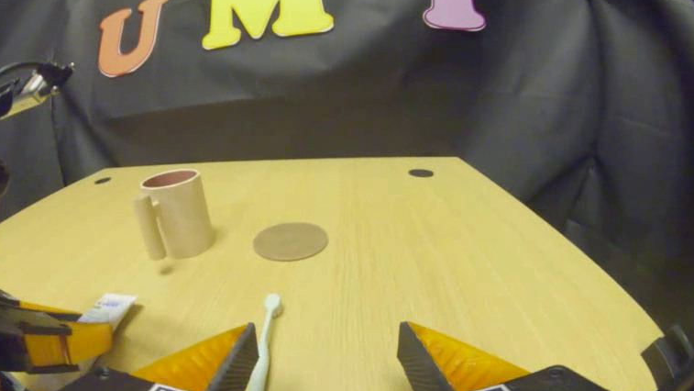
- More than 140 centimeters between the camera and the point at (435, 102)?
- no
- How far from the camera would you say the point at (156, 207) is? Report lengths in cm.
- Roughly 26.3 centimeters.
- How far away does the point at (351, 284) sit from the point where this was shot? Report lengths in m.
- The depth is 0.263 meters.
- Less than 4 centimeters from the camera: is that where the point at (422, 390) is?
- no
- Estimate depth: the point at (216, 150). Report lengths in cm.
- 73.3 centimeters.
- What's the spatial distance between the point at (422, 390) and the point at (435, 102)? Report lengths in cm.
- Close to 68.5 centimeters.
